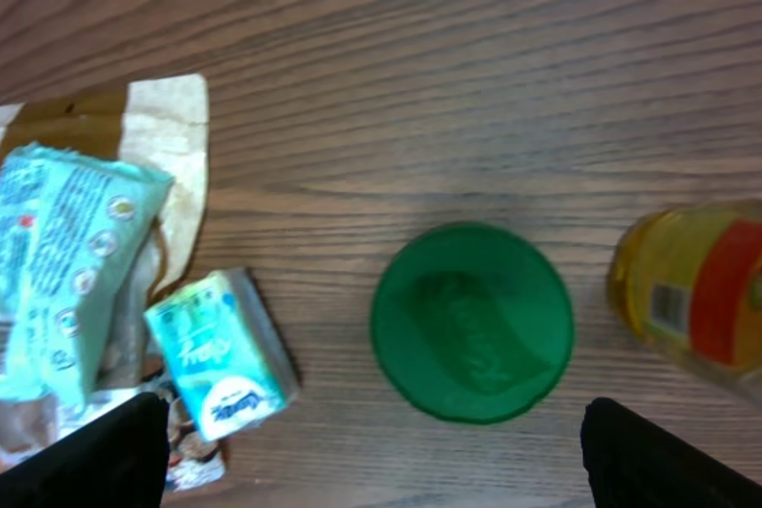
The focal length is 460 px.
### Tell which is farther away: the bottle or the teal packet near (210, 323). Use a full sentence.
Looking at the bottle and the teal packet near (210, 323), the one further back is the teal packet.

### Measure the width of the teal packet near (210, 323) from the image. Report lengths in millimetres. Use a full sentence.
The estimated width of the teal packet near (210, 323) is 53 mm.

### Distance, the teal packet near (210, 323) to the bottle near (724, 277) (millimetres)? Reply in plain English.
Straight-line distance, the teal packet near (210, 323) to the bottle near (724, 277): 206 mm.

